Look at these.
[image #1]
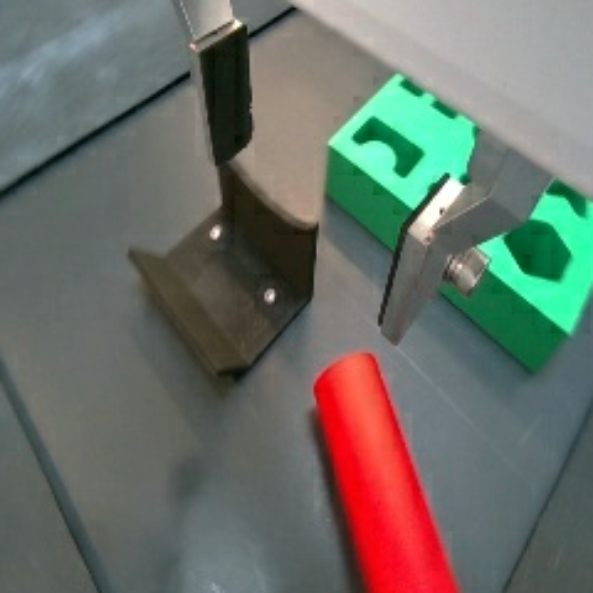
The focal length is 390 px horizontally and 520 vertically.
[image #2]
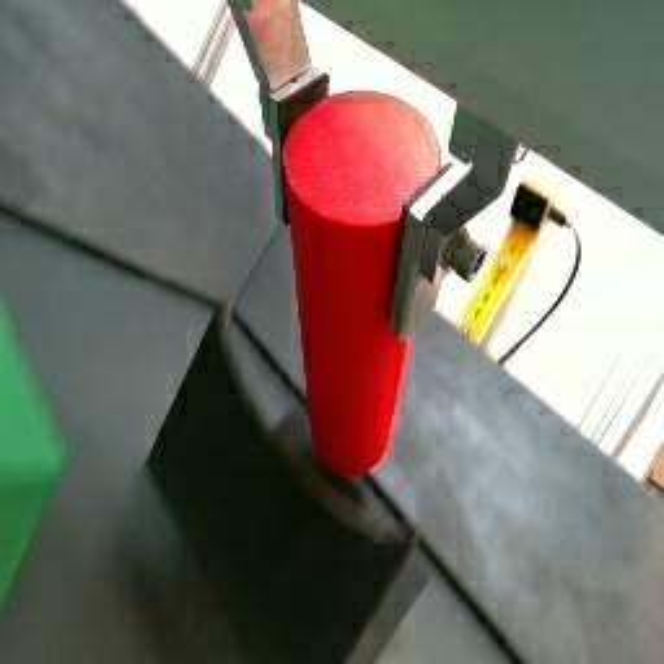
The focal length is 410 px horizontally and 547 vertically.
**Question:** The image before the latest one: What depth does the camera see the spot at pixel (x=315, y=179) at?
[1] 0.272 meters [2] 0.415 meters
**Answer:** [2]

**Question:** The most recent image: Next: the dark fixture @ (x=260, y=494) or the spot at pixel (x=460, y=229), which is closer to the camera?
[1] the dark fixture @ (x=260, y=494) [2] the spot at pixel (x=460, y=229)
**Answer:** [2]

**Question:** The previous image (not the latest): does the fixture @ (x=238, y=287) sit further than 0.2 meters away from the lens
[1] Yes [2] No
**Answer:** [1]

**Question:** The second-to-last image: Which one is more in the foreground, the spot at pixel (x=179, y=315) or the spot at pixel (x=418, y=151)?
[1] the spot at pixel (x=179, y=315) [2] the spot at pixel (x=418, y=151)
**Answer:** [1]

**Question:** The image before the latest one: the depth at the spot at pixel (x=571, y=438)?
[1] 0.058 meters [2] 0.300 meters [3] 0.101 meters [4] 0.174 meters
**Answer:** [2]

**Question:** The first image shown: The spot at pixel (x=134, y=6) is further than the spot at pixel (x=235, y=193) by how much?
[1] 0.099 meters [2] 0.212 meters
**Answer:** [1]

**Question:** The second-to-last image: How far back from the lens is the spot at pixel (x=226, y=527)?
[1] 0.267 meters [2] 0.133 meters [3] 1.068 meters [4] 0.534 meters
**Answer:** [1]

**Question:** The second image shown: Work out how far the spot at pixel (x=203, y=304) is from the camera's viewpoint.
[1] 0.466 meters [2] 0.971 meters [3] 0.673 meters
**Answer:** [1]

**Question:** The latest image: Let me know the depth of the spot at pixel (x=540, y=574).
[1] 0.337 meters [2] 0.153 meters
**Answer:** [1]

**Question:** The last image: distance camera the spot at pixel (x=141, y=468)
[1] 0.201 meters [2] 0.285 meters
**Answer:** [1]

